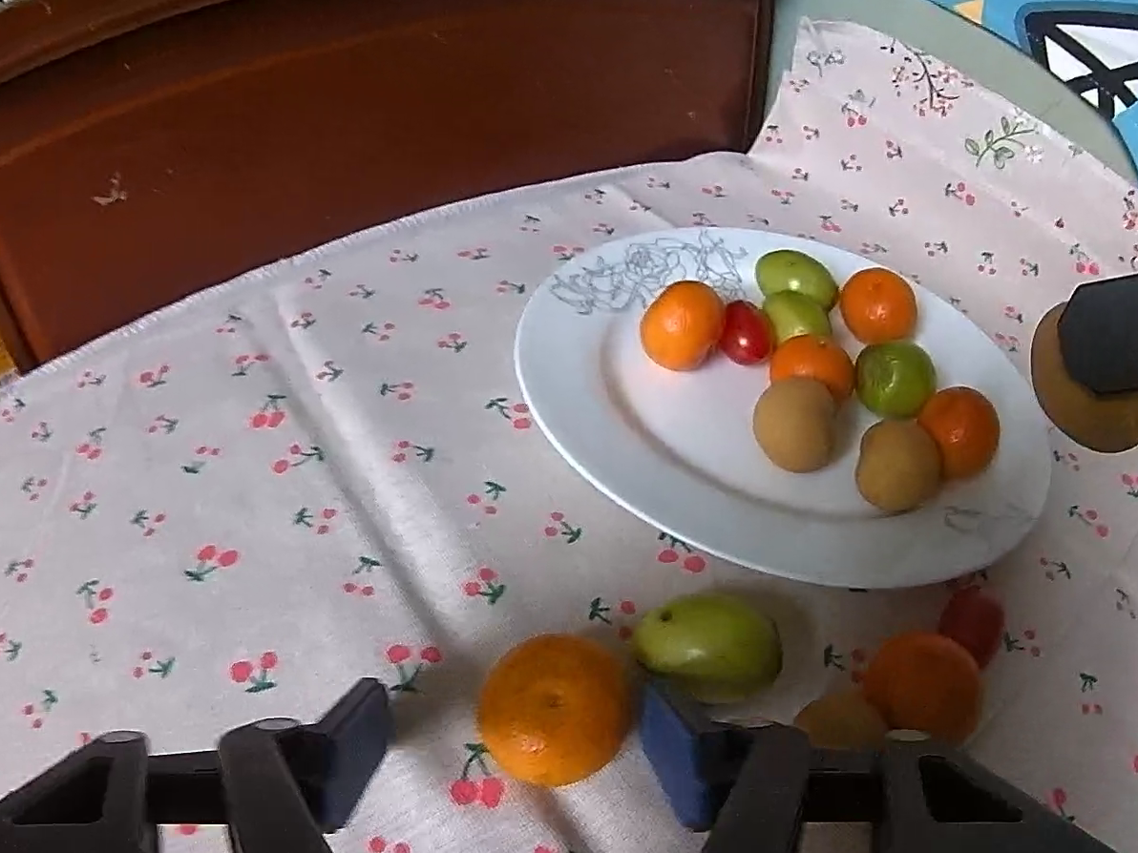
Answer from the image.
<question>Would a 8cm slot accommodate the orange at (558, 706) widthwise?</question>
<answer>Yes</answer>
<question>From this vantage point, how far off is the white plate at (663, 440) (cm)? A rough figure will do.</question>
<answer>23cm</answer>
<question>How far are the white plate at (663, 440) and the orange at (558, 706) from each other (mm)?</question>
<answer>110mm</answer>
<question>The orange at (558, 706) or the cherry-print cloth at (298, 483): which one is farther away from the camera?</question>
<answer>The cherry-print cloth</answer>
